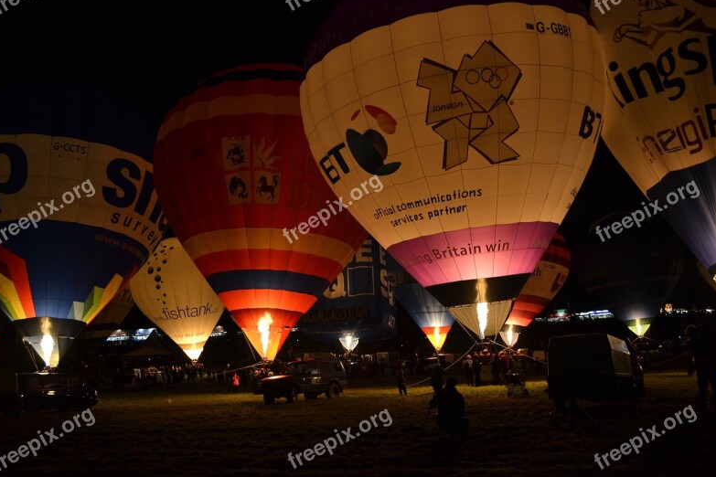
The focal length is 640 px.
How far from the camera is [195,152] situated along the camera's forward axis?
61.4ft

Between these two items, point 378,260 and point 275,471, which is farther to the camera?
point 378,260

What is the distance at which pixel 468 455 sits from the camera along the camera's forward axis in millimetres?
7107

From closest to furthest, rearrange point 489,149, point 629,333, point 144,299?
point 489,149
point 144,299
point 629,333

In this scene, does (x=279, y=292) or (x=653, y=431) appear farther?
(x=279, y=292)

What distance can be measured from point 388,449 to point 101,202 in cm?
1431

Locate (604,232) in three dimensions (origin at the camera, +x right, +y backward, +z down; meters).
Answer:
(13.30, -34.40, -0.32)

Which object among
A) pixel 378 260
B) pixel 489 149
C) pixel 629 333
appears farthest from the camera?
pixel 629 333

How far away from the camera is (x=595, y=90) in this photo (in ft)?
46.0

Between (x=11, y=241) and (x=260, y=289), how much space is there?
7.07 metres

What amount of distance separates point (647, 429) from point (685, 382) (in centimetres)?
960

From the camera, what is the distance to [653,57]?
15303 millimetres

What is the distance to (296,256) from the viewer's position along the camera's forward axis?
18.9 meters

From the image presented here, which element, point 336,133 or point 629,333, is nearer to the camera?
point 336,133

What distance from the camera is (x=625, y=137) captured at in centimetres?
1672

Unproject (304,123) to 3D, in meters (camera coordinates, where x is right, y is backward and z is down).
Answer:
(-1.33, -16.00, -2.87)

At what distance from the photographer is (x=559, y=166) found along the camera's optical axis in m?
13.4

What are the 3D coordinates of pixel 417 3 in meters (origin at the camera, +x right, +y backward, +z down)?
(1.23, -13.27, -4.89)

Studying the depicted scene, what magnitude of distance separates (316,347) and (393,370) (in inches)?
1340

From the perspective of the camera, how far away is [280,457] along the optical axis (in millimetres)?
7518

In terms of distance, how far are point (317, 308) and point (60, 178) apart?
16.9 m

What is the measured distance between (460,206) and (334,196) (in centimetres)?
697

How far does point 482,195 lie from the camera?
12.9 metres
